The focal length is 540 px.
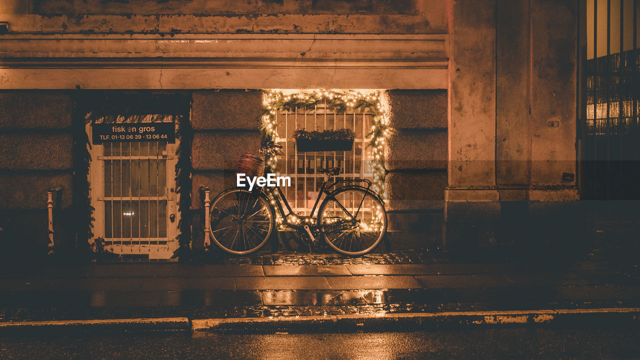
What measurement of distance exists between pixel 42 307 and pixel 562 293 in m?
5.92

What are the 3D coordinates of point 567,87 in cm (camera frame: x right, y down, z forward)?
(411, -154, 893)

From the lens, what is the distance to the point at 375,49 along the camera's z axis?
29.2 ft

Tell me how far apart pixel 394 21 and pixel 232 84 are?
2.88 meters

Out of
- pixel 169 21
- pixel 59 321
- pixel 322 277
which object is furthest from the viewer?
pixel 169 21

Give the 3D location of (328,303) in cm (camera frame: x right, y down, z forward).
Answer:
(9, 139, 604)

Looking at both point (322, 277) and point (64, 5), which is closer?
point (322, 277)

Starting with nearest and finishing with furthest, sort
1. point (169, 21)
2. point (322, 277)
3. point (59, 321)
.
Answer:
point (59, 321) < point (322, 277) < point (169, 21)

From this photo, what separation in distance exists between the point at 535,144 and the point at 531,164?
0.34m

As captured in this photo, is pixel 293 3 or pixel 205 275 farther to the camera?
pixel 293 3

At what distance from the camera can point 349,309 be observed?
5.84 metres

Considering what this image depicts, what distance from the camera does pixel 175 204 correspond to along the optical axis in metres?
8.88

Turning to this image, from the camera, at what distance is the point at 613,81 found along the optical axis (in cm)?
927

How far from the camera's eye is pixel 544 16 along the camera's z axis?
883 centimetres

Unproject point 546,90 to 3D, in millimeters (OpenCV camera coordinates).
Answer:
(3735, -1474, 8891)

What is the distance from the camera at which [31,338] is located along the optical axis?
515 centimetres

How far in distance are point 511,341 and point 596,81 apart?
5.97 m

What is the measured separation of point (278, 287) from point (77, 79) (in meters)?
4.86

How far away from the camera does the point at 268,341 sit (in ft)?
16.9

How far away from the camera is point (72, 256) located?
8.60 m

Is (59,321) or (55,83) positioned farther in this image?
(55,83)

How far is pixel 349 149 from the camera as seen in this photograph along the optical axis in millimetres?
9062

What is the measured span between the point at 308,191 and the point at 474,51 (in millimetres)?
3605
